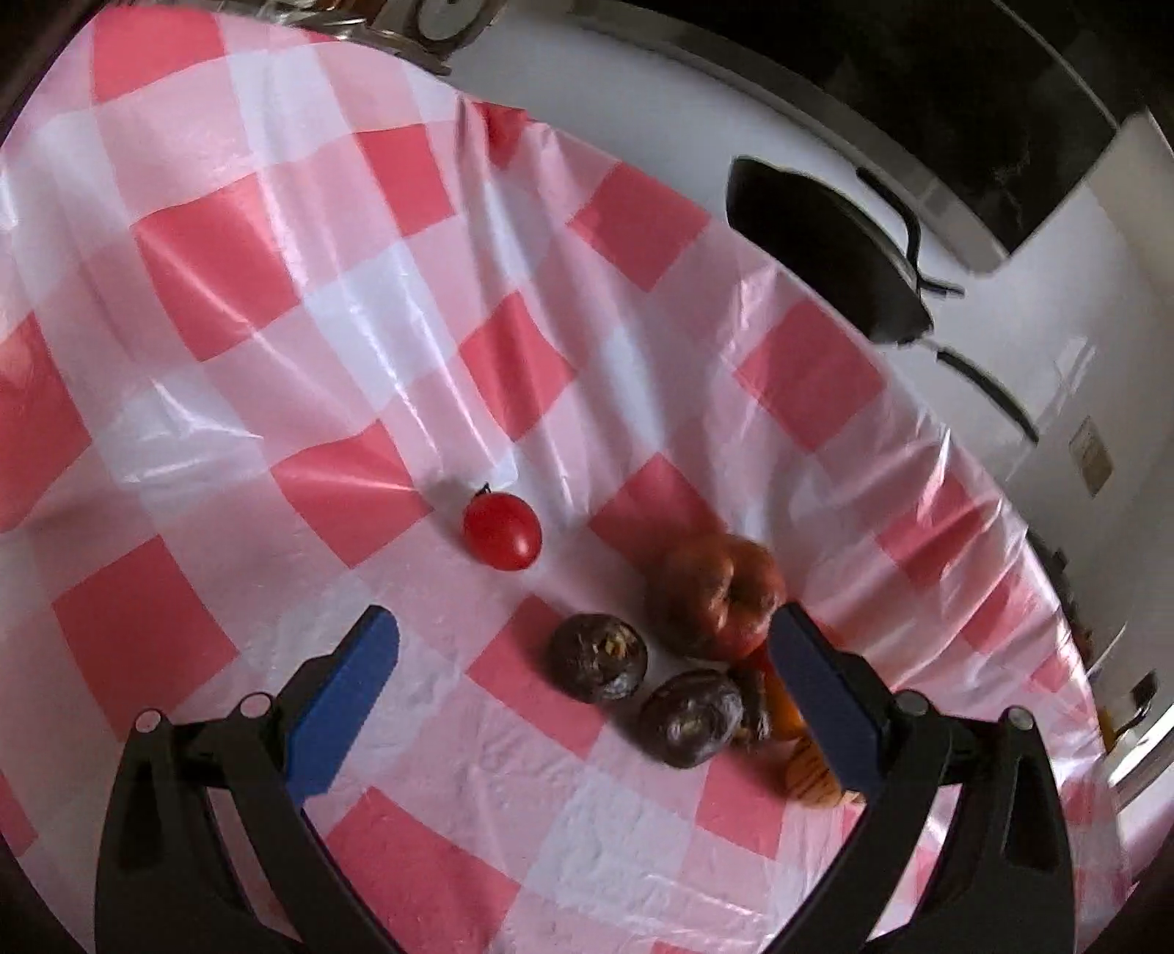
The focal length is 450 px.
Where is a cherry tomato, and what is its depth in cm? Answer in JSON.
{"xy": [501, 531], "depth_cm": 18.2}
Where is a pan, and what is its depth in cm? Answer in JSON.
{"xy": [821, 249], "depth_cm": 35.5}
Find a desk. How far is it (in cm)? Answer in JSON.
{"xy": [257, 309], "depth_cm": 11.5}
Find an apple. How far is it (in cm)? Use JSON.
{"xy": [723, 591], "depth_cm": 18.6}
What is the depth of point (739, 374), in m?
0.202
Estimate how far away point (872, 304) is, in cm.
36.7
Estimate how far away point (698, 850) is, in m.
0.134
